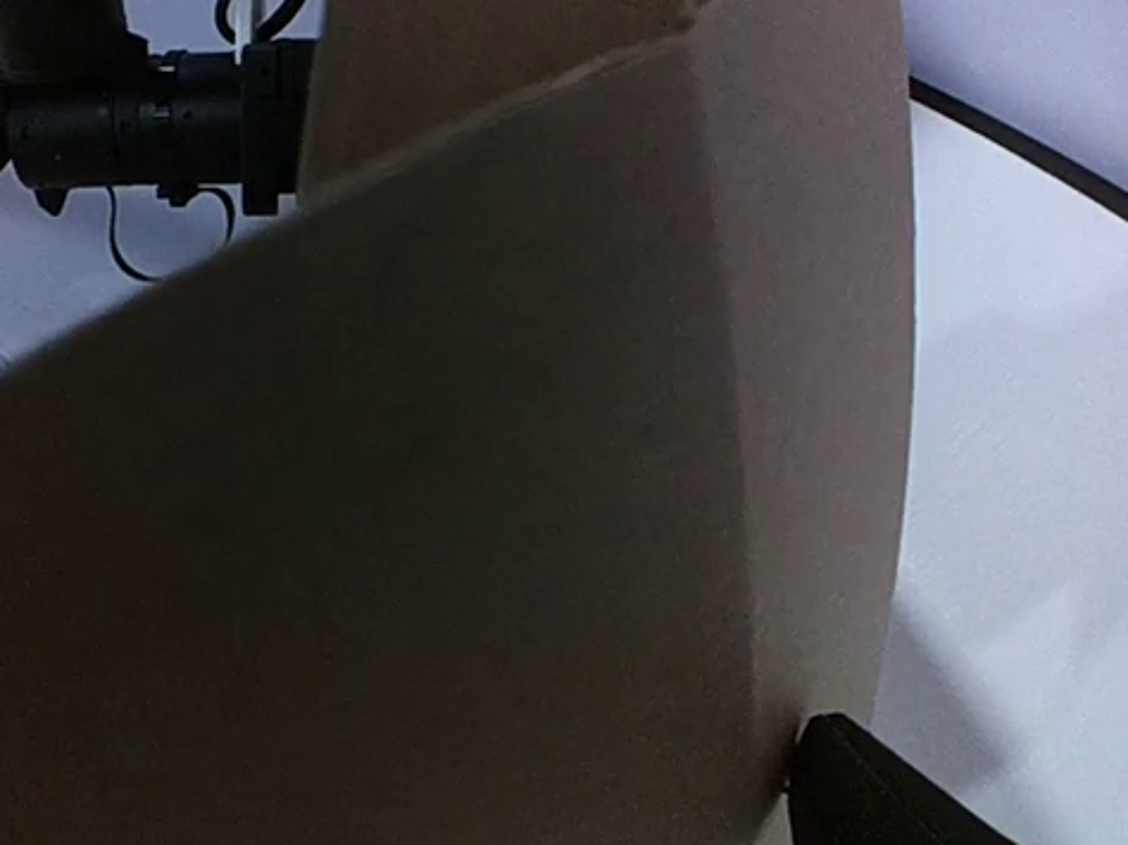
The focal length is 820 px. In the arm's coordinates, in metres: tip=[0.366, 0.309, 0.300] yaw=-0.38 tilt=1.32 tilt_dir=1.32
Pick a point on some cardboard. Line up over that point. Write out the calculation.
Cardboard: at (439, 496)
Where the gripper would land: below the image
Gap right in the image ≈ 0.026 m
Gap up in the image ≈ -0.003 m
Image right, in the arm's axes = (cos(yaw), sin(yaw)) = (cos(-0.38), sin(-0.38)) = (0.929, -0.371)
Image up, in the arm's axes = (-sin(yaw), cos(yaw)) = (0.371, 0.929)
Move = gap right × image right + gap up × image up = 0.026 × (0.929, -0.371) + (-0.003) × (0.371, 0.929) = (0.023, -0.012) m
Goal = tip + move = (0.366, 0.309) + (0.023, -0.012) = (0.389, 0.297) m
Distance to move = √(0.023² + (-0.012)²) = 0.026 m
Lined up already (within 0.02 m)? 0.026 ≥ 0.02, so no
